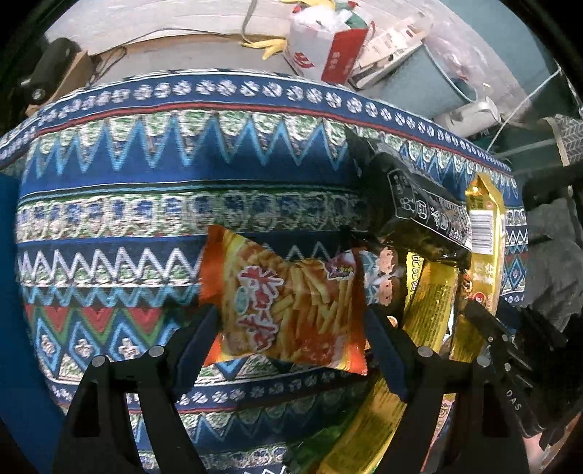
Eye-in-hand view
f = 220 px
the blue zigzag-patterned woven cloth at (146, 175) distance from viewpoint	11 cm
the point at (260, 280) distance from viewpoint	11 cm
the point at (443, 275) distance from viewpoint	13 cm
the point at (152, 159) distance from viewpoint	11 cm
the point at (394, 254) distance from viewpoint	13 cm
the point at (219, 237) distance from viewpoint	12 cm
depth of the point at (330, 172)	14 cm
